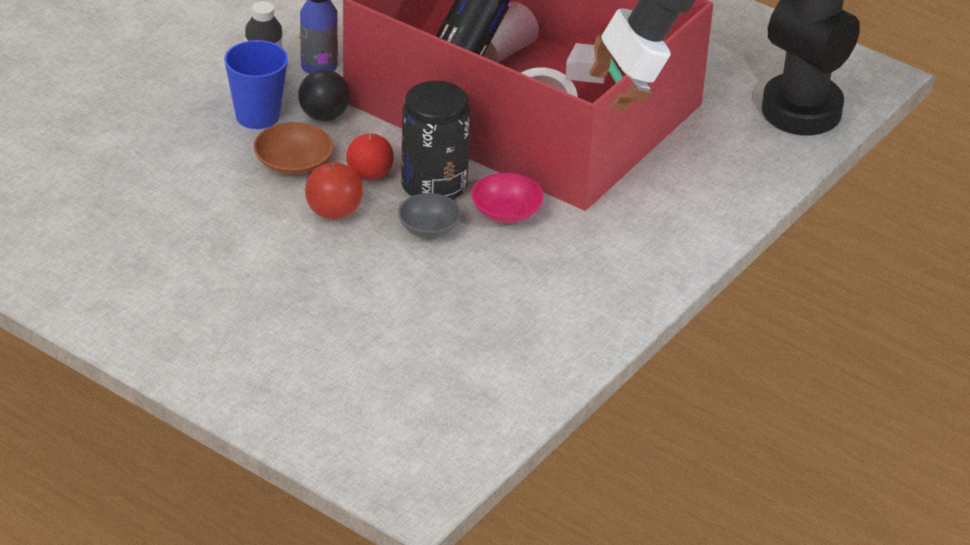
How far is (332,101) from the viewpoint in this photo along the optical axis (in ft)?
10.892

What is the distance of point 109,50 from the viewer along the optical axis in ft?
11.403

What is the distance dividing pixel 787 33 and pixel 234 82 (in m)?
0.747

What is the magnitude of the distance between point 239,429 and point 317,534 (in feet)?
3.562

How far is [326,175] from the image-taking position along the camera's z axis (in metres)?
3.163

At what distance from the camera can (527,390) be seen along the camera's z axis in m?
2.966

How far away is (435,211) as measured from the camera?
3.212 m

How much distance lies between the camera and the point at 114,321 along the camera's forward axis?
303.4 cm

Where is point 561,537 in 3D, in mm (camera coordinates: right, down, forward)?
(123, 428, 3970)

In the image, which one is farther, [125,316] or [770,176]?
[770,176]

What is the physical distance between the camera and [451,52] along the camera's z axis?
322.5 cm

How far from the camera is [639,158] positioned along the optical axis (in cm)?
331.7

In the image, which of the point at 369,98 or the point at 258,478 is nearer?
the point at 369,98

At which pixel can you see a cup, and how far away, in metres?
[513, 32], 3.450 metres

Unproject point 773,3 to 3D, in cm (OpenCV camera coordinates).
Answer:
(60.8, -56.8, 518.1)

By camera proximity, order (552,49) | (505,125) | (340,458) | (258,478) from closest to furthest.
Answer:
(340,458)
(505,125)
(552,49)
(258,478)

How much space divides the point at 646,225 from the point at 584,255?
4.12 inches

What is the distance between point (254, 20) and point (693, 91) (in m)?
0.611
